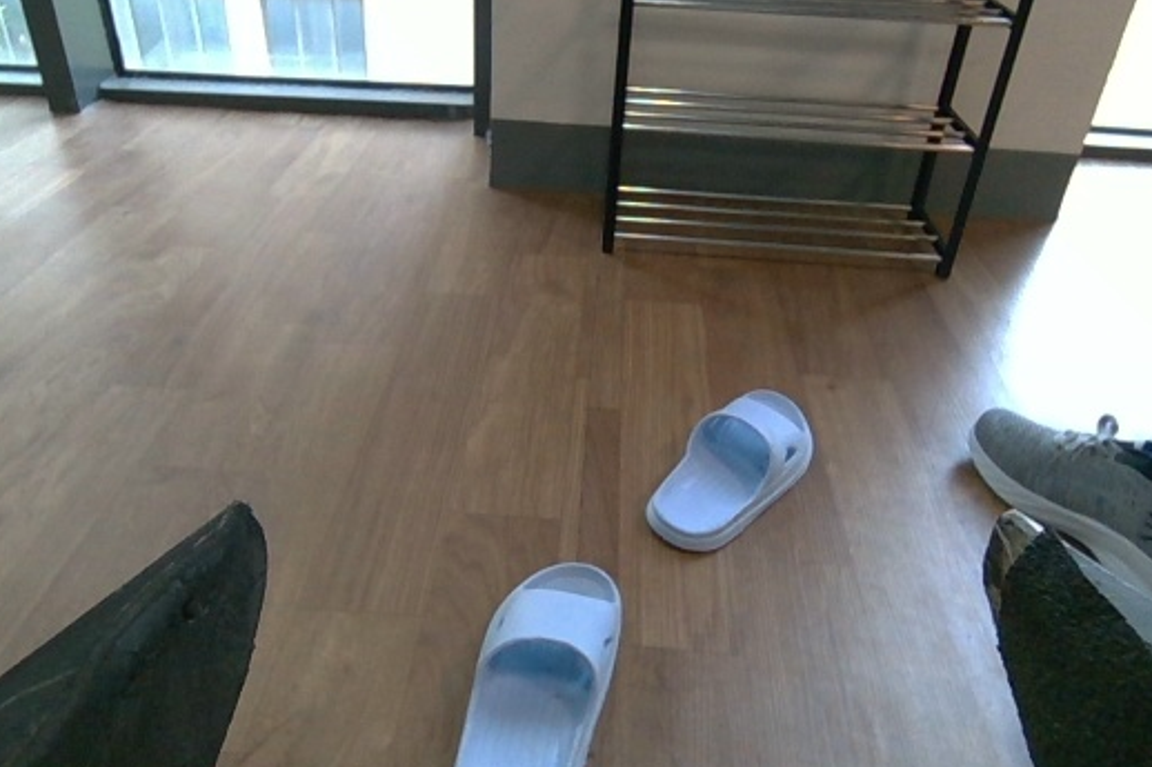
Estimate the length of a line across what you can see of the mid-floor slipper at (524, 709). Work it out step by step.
Physical size ~ 8.9 cm
Edge pixels: (471, 696), (594, 727)
Size in pixels = sqrt((594 - 471)**2 + (727 - 696)**2) = 127 px
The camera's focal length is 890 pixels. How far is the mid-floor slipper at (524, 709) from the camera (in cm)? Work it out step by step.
Distance from the camera = focal length * physical size / size in pixels = 890 * 8.9 / 127 = 62.4 cm
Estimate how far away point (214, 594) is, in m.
0.087
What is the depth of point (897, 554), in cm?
79.1
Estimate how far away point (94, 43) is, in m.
1.855
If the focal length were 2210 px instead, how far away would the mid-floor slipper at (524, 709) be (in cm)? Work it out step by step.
Distance from the camera = focal length * physical size / size in pixels = 2210 * 8.9 / 127 = 154.9 cm
